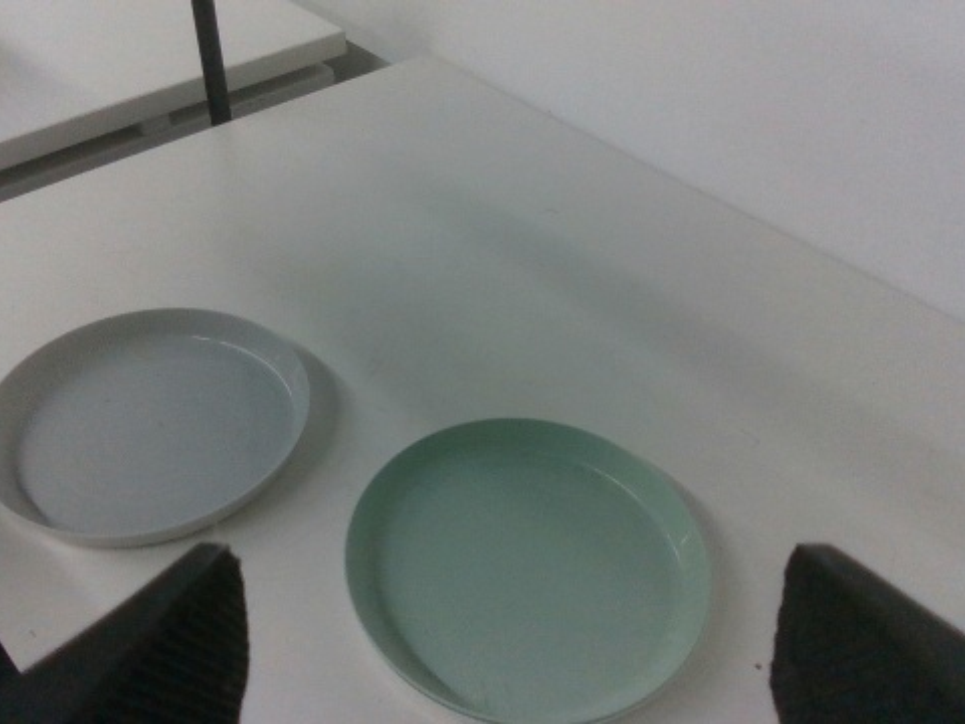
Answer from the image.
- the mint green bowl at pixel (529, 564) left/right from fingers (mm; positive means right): 25
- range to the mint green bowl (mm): 466
